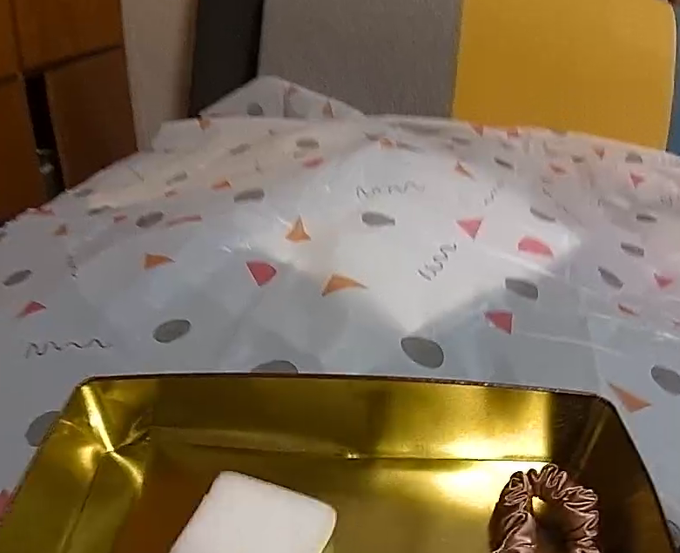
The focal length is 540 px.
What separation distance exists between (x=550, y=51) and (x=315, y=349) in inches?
30.43

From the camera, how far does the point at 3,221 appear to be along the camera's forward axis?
615mm

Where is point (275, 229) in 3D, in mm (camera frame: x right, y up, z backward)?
(-58, 44, -487)

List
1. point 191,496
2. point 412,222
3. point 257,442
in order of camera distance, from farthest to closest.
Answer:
point 412,222
point 257,442
point 191,496

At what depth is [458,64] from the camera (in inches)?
34.84

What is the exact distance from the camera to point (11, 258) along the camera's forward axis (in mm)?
507

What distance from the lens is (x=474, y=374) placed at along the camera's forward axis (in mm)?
338

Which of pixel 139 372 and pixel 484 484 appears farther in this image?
pixel 139 372

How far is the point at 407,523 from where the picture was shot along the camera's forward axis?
0.769 feet

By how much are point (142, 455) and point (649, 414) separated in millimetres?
329

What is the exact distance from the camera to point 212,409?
0.265 metres

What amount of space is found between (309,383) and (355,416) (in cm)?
3.0

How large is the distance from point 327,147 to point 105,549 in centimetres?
58.9

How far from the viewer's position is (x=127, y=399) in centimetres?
25.9

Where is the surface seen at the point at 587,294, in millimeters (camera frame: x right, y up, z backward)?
(222, -5, -450)

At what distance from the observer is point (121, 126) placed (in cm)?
135.9

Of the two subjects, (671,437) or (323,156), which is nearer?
(671,437)

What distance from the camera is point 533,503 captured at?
0.232 m

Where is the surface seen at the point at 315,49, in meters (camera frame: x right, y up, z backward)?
(-0.038, 0.442, -0.961)

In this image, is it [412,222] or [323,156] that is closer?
[412,222]

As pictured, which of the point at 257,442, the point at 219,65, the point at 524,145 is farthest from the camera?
the point at 219,65

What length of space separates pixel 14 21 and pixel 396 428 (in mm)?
1184

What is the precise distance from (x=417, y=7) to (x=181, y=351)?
807 mm
